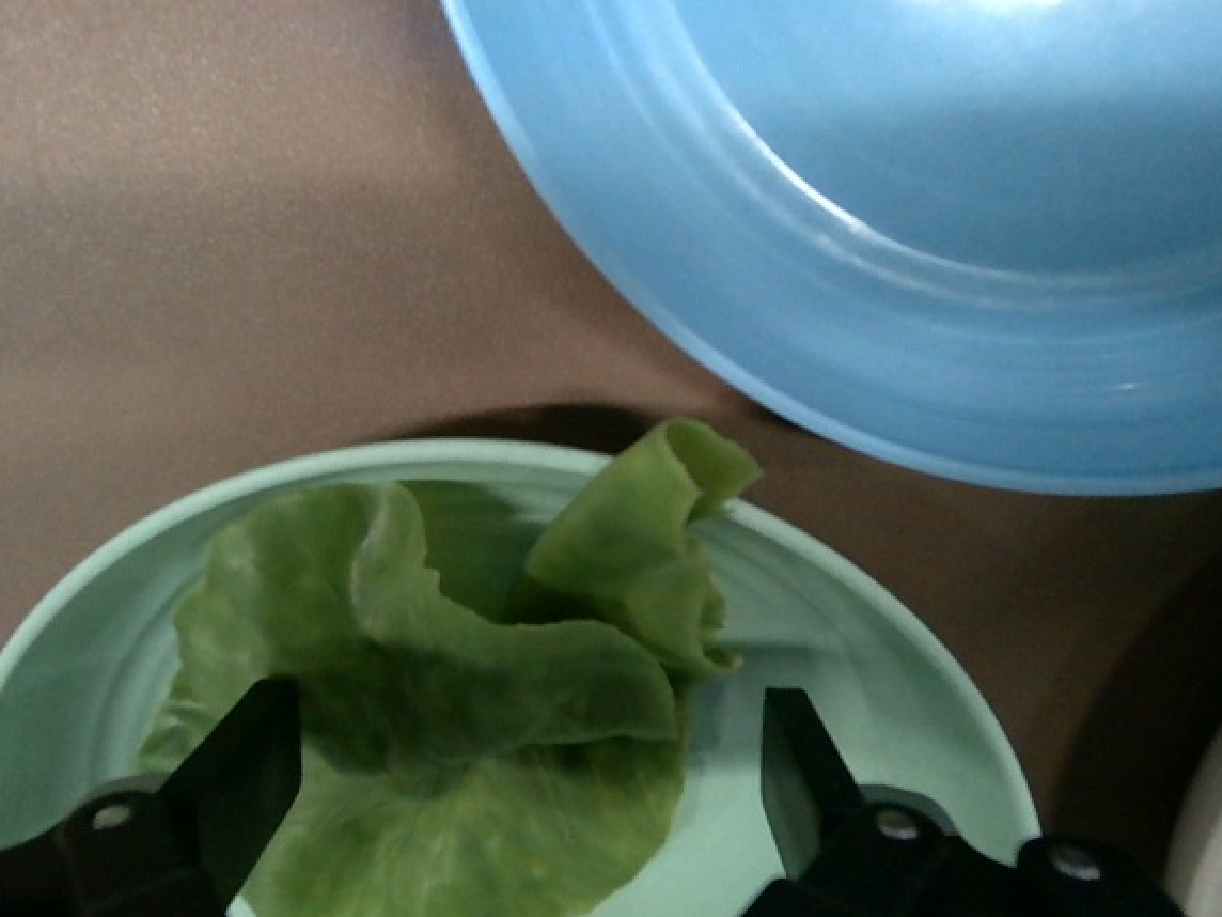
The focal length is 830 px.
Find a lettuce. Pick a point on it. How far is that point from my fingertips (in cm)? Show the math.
Where the fingertips would meet: at (531, 730), depth ≈ 16.4 cm
Lettuce: at (494, 723), depth ≈ 14.3 cm
Ahead = object depth - fingertip depth = 14.3 - 16.4 = -2.1 cm
Right of the fingertips ≈ -0.5 cm
Down from the fingertips ≈ -0.9 cm
Straight-line distance = √(ahead² + right² + down²) = √((-2.1)² + (-0.5)² + (-0.9)²) = 2.3 cm
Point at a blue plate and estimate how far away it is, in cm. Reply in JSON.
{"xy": [911, 157], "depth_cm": 12.7}
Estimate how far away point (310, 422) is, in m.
0.151
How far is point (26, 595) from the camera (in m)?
0.164
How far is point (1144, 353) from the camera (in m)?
0.129
